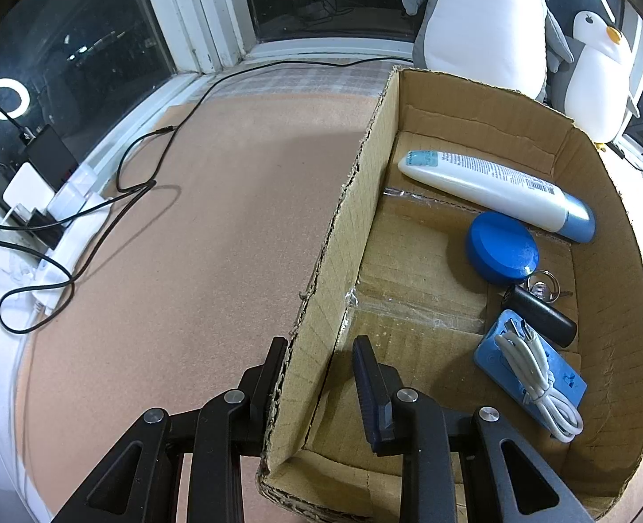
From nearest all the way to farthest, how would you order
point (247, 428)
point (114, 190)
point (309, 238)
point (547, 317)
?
point (247, 428) → point (547, 317) → point (309, 238) → point (114, 190)

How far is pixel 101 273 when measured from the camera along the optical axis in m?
0.178

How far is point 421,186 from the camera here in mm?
176

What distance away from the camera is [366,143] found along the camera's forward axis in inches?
4.63

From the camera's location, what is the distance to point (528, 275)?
12.3cm

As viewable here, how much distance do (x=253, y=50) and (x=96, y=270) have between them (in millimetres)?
446

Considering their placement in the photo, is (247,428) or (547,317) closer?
(247,428)

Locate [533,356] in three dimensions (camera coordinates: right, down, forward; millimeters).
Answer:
(96, 41, 89)

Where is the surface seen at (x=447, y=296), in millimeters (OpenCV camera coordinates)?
(70, 19, 137)

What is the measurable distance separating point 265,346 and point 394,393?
8.2cm

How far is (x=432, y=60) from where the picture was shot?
23.6 cm

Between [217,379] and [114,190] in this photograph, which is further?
[114,190]

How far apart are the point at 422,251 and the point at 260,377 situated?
115 millimetres

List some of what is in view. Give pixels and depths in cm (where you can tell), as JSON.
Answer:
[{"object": "white bottle", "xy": [496, 188], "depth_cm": 13.3}, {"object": "cardboard box", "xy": [611, 228]}, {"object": "black key fob", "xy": [541, 314], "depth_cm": 10.8}, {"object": "blue round lid", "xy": [502, 255], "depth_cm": 13.0}]

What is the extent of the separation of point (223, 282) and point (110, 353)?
0.343ft

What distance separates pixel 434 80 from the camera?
0.166 metres

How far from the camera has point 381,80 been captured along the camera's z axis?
28.9cm

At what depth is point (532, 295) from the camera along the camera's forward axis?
115 millimetres
